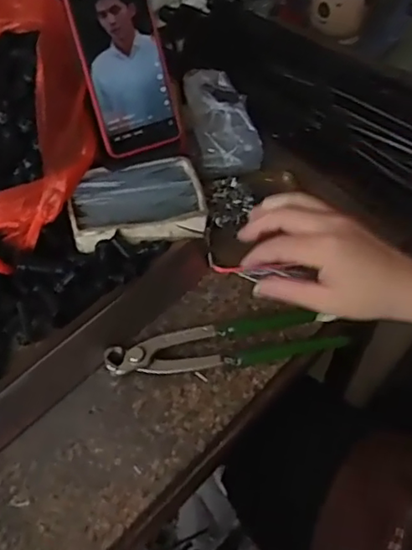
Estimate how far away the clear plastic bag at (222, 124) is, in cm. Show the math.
Endpoints: (208, 69), (236, 176)
Actual span ≈ 11.5 cm
Span in the image = √((236 - 208)² + (176 - 69)²) = 111 px
Focal length ≈ 590 px
Distance = focal length · actual span / span in the image = 590 · 11.5 / 111 = 61.1 cm
